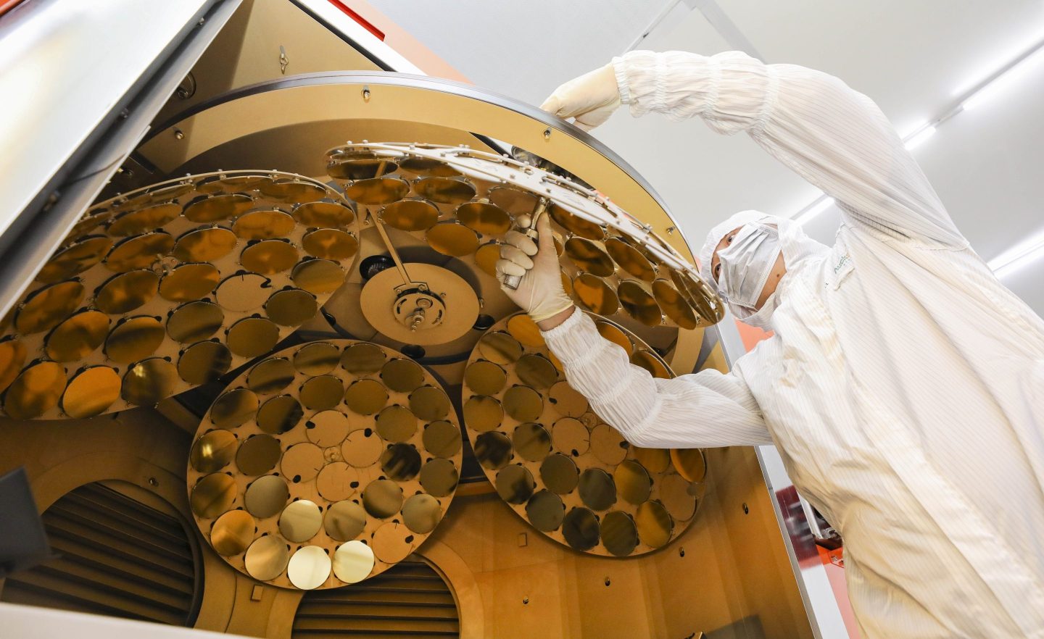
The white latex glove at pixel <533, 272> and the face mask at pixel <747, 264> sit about 37.4cm from each other.
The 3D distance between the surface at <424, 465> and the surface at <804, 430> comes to 69.1cm.
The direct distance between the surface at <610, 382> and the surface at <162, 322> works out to 67.8cm.
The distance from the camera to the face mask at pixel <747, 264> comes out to 118.8cm.
